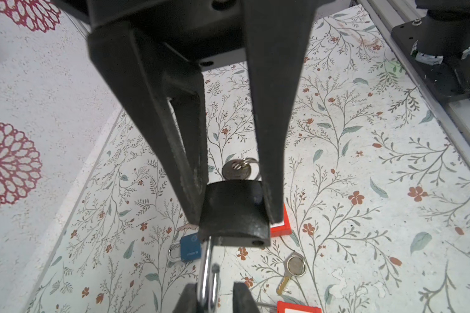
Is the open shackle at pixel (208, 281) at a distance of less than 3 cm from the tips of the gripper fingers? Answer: yep
